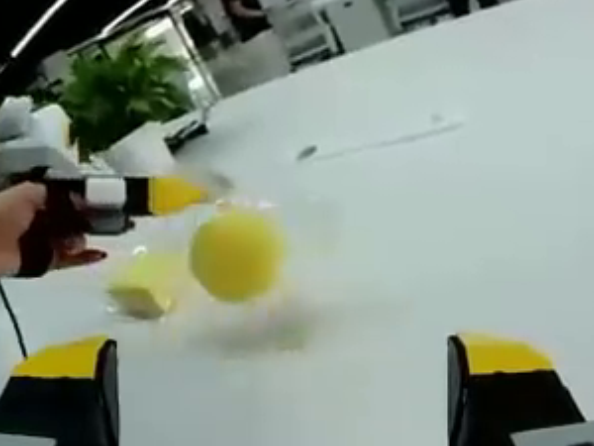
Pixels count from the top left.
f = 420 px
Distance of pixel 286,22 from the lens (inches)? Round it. 135 inches
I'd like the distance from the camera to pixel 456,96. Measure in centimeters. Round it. 57 centimeters
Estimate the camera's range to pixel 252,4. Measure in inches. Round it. 118 inches
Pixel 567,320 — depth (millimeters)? 231 millimeters
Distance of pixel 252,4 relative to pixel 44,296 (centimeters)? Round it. 299 centimeters
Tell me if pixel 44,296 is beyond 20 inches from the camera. yes
